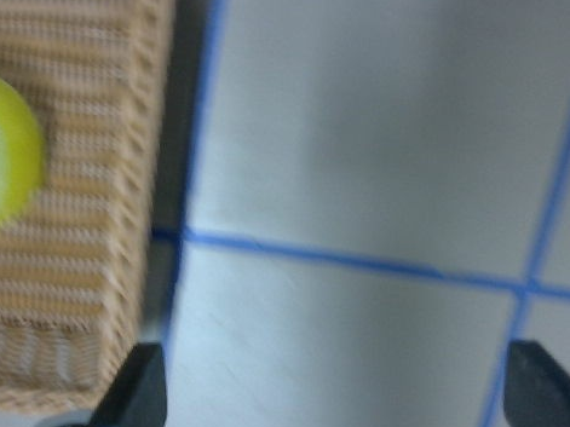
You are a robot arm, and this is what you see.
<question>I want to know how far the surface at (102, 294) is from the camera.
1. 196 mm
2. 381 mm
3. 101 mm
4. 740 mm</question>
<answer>2</answer>
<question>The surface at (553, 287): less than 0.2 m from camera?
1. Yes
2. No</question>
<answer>2</answer>
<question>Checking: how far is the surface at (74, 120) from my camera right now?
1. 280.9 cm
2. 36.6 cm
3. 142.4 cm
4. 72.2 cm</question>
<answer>2</answer>
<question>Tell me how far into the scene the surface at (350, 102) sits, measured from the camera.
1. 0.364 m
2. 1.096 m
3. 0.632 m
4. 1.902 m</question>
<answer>1</answer>
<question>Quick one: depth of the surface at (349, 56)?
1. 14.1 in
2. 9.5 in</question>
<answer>1</answer>
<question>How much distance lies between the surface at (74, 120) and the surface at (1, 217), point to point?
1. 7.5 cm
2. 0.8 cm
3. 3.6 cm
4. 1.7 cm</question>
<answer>1</answer>
